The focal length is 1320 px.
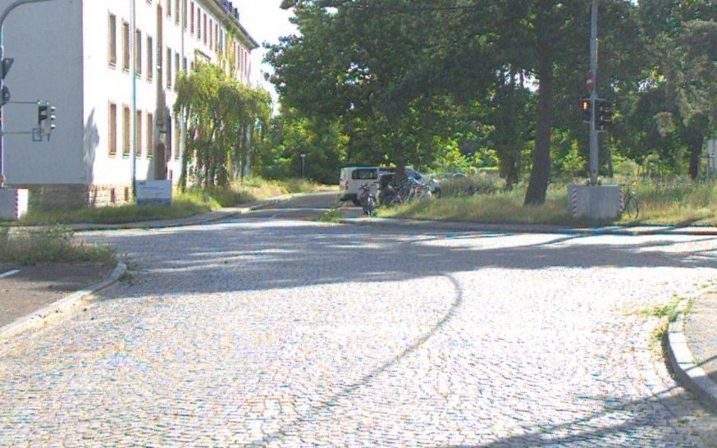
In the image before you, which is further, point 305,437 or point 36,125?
point 36,125

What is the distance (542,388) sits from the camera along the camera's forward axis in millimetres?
9660

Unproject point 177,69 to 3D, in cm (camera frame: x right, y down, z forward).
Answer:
(-989, -809, 7291)

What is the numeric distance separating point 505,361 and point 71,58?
40741 mm

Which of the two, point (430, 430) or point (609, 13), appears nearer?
point (430, 430)

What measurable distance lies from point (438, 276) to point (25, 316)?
21.9 feet

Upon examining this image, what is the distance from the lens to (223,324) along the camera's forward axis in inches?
547

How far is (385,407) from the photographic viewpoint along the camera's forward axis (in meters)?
8.84

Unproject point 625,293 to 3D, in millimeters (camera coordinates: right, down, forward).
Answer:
(3517, 876, 17322)

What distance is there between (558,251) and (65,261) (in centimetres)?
970

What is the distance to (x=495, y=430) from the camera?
8.11m

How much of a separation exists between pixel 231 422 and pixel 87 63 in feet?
142

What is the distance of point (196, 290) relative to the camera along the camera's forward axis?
1788 cm

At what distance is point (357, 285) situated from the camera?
18004 mm

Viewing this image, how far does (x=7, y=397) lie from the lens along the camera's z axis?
31.6ft

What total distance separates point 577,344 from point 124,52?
46.9 metres

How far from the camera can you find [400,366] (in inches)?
417

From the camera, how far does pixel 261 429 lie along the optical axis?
26.6 feet

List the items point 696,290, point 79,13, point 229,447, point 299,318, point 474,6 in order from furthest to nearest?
1. point 79,13
2. point 474,6
3. point 696,290
4. point 299,318
5. point 229,447

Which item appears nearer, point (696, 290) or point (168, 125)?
point (696, 290)

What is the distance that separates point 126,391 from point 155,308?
20.3ft

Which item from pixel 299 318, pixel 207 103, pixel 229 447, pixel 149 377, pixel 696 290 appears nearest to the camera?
pixel 229 447

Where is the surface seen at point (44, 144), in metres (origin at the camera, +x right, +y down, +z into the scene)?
(-11.53, -2.80, 49.46)
